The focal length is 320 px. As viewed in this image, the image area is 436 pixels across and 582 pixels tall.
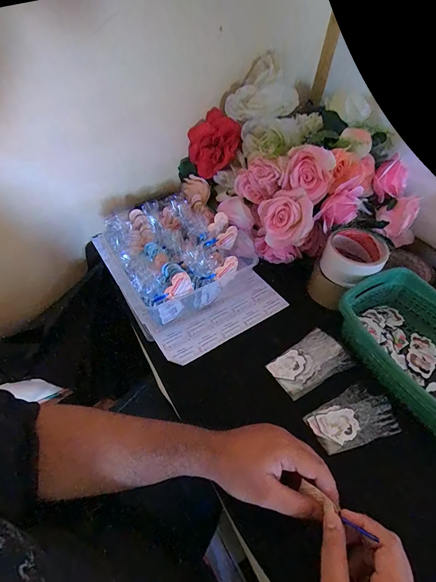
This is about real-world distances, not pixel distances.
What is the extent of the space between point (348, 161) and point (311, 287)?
0.20 m

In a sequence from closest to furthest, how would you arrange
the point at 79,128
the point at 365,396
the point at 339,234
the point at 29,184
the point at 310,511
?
the point at 310,511
the point at 365,396
the point at 79,128
the point at 339,234
the point at 29,184

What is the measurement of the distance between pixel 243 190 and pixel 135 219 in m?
0.19

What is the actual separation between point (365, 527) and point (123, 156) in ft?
2.26

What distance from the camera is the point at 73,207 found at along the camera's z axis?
28.03 inches

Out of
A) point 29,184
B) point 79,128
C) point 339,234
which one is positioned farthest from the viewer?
point 29,184

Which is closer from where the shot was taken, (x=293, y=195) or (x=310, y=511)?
(x=310, y=511)

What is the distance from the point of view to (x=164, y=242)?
53.3 centimetres

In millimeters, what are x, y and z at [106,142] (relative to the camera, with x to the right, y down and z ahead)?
(-200, -266, 566)

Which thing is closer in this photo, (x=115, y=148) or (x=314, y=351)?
(x=314, y=351)

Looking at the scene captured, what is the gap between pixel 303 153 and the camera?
44.9 cm

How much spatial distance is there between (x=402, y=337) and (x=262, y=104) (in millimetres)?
432

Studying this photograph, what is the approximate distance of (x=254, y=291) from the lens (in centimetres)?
54.6

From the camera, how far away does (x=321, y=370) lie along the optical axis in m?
0.43

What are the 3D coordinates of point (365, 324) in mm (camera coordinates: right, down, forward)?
(217, 49, 462)

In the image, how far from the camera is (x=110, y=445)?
1.052ft

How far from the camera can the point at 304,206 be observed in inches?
18.25

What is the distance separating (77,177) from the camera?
61.3 centimetres

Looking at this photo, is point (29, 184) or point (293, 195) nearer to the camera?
point (293, 195)

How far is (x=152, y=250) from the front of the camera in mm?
499

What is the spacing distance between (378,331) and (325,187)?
22.6 cm

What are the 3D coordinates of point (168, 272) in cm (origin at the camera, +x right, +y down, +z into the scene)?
(-7.1, -2.7, 45.5)

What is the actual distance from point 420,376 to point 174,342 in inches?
13.50
